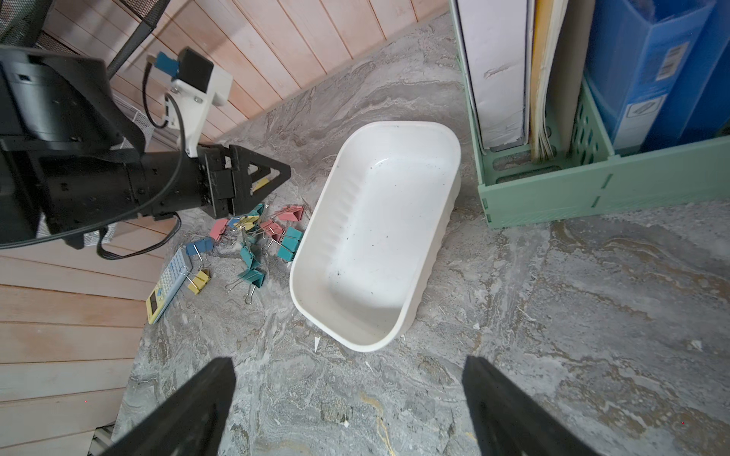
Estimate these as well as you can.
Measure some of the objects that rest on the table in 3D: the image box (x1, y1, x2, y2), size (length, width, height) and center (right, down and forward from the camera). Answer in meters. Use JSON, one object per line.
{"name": "white plastic bin", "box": [290, 122, 461, 352], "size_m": [0.262, 0.174, 0.054], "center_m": [0.018, 0.002, 0.333]}

